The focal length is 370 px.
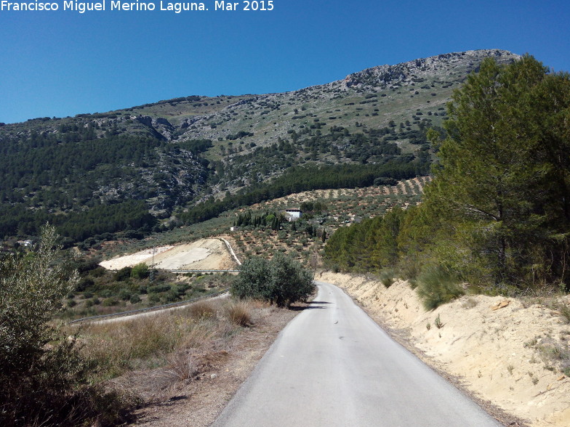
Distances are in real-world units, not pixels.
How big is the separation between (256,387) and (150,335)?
3747mm

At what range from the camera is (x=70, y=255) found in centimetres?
525

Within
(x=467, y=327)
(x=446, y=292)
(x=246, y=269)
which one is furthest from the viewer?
(x=246, y=269)

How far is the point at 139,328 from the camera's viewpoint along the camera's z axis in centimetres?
950

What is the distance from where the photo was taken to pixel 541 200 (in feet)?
35.5

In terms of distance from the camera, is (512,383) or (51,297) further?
(512,383)

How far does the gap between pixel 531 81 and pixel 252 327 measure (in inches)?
514

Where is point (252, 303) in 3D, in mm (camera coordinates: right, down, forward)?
(-1757, 4925, 20385)

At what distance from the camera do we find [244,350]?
9971 millimetres

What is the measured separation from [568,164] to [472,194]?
269cm

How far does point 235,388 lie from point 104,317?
16556 mm

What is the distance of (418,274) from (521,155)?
9.61 m

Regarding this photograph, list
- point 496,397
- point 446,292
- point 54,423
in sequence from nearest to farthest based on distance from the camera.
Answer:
1. point 54,423
2. point 496,397
3. point 446,292

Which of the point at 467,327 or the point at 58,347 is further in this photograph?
the point at 467,327

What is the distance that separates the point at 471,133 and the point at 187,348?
1084cm

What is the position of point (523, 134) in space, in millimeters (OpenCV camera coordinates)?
(6914, -2287, 10839)

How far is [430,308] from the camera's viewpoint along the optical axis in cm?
1379

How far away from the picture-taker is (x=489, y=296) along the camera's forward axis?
10.6 meters

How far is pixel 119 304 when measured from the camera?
33.6 metres

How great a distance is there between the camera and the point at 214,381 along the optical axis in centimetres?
704

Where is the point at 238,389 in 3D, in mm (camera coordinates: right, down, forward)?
(-786, 2958, 6295)

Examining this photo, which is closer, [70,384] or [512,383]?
[70,384]

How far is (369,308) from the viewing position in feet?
80.1
